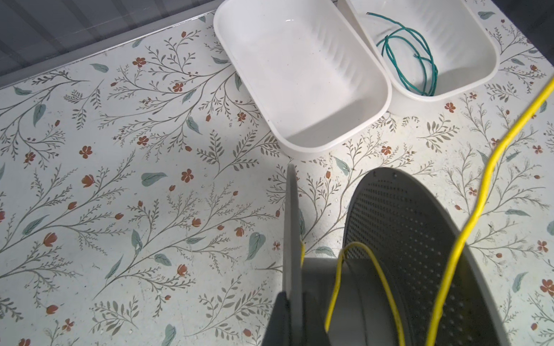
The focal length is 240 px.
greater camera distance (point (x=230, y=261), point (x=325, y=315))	point (x=230, y=261)
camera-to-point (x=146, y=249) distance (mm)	308
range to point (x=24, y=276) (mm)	304
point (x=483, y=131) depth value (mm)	339
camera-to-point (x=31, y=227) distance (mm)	320
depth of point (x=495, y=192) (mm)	314
